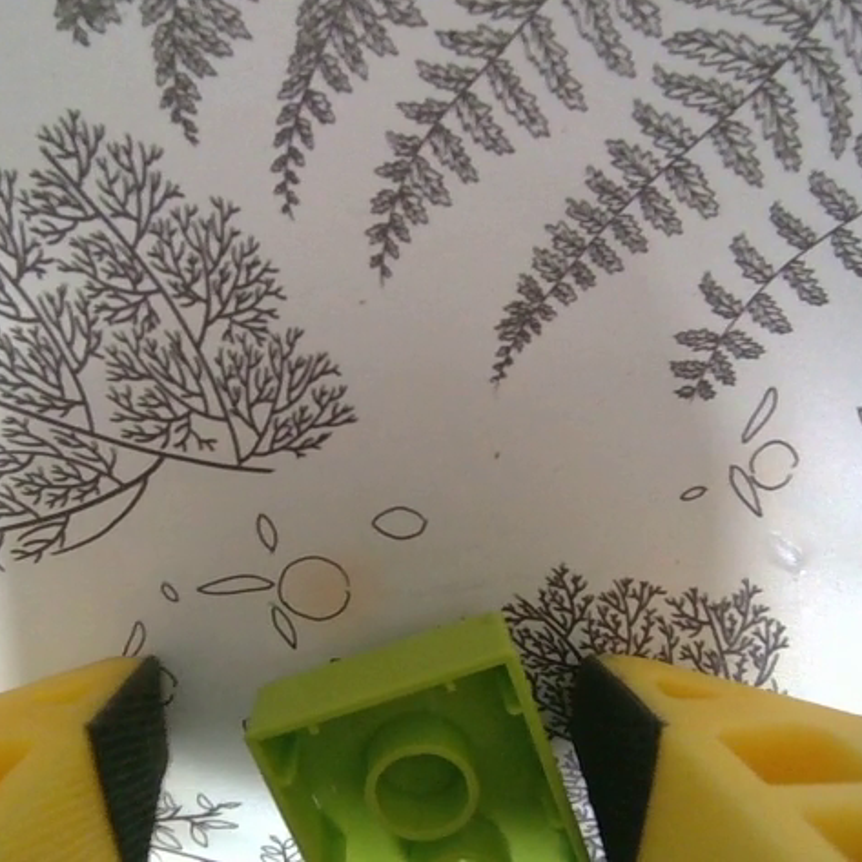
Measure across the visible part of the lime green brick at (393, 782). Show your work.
Actual span ≈ 3.2 cm
Edges: (285, 818), (543, 734)
Span in pixels = √((543 − 285)² + (818 − 734)²) = 271 px
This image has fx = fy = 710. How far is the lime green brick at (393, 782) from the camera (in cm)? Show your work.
Depth = focal length × actual span / span in pixels = 710 × 3.2 / 271 = 8.4 cm
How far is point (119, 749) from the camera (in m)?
0.077
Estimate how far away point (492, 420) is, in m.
0.084
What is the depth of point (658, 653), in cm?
9.1
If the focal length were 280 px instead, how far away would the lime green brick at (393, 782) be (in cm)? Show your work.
Depth = focal length × actual span / span in pixels = 280 × 3.2 / 271 = 3.3 cm
